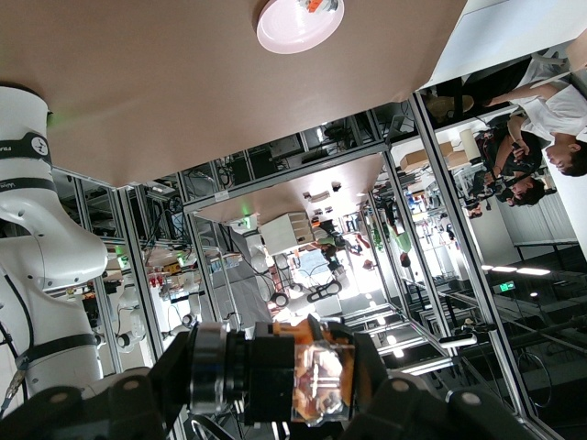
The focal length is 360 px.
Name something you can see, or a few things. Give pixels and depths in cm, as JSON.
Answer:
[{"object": "switch", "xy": [310, 371], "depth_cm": 14.0}]

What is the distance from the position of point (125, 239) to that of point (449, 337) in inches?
47.62

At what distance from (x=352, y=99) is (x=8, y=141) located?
931mm

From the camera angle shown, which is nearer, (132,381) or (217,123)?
(132,381)

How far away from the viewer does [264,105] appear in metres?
1.05

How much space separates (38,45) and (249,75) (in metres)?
0.43

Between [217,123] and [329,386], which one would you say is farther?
[217,123]

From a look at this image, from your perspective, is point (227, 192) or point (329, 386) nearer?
point (329, 386)

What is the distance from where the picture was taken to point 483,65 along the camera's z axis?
4.053ft

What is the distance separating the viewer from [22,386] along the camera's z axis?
580 millimetres

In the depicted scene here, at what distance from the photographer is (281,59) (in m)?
0.85

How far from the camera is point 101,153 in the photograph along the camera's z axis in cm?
104.3

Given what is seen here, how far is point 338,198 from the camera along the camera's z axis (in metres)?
2.88

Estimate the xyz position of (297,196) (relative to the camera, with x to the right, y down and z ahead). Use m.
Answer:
(0.008, -0.186, 2.424)

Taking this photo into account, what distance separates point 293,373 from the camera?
0.14 metres

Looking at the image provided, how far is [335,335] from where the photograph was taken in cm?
15.3

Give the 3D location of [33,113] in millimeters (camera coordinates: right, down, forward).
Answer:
(-523, -220, 701)

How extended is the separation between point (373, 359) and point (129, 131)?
3.325 feet
